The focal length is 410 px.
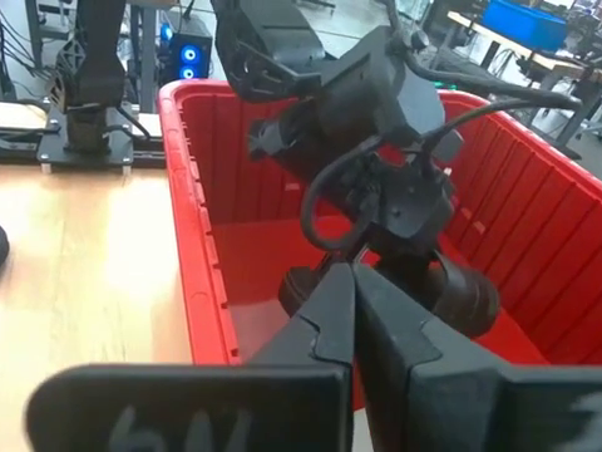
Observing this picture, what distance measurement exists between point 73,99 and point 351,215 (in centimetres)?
44.5

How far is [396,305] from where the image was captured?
82mm

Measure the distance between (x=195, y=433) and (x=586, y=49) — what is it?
4.061m

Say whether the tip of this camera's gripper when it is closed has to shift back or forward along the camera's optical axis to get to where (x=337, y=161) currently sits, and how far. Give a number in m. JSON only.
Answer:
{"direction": "forward", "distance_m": 0.191}

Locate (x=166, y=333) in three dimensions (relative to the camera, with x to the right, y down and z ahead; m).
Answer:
(-0.145, 0.116, 0.441)

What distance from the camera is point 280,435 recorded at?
35 mm

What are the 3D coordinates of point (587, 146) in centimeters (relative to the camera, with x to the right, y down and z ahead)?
(315.8, -87.7, 436.8)

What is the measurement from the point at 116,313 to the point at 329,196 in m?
0.274

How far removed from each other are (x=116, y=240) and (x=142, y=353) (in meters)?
0.174

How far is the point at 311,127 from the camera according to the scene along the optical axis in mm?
313

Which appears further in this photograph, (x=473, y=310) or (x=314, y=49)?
(x=473, y=310)

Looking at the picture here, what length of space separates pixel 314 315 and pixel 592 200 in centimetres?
47.6

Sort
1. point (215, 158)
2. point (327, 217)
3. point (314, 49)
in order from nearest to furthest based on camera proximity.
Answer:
1. point (314, 49)
2. point (215, 158)
3. point (327, 217)

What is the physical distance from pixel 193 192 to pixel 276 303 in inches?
9.26

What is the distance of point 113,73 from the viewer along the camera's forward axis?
0.551 metres

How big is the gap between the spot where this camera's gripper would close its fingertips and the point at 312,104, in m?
0.231

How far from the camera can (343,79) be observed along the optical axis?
291mm

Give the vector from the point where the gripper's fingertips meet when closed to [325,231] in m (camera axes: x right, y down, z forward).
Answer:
(0.024, -0.010, 0.497)

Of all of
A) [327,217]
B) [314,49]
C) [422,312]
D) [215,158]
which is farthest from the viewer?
[327,217]

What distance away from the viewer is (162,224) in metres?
0.570

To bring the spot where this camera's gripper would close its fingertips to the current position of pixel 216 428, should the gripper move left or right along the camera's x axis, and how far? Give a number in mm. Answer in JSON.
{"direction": "left", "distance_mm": 20}

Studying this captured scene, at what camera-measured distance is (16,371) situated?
37.5cm

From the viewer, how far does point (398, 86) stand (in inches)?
10.34

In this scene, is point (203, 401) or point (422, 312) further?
point (422, 312)

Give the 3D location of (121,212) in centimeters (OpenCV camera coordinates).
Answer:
(-25.0, -1.8, 56.8)

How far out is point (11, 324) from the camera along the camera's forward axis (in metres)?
0.407

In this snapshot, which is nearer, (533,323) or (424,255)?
(424,255)
